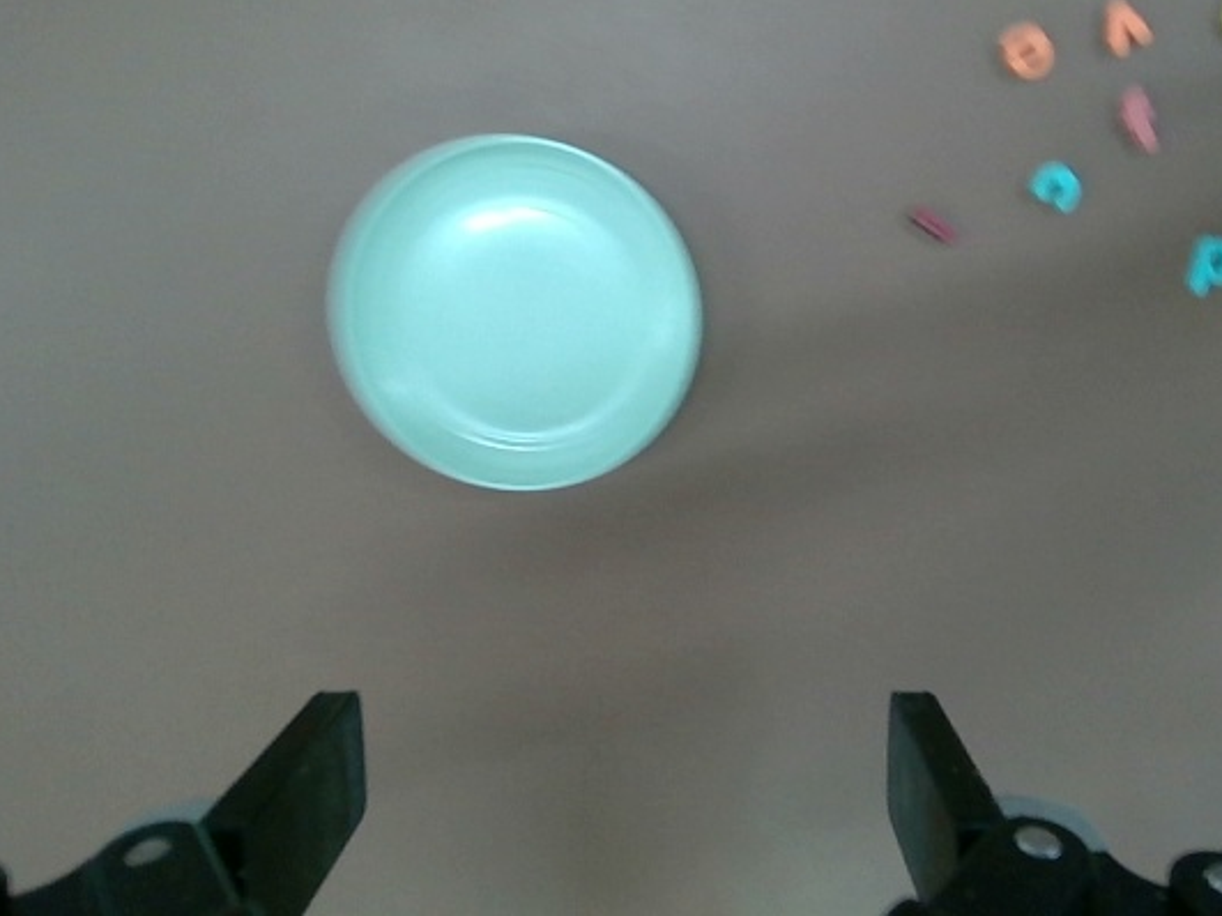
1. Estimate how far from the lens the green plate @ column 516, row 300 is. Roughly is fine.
51 cm
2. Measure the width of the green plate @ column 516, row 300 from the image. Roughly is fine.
21 cm
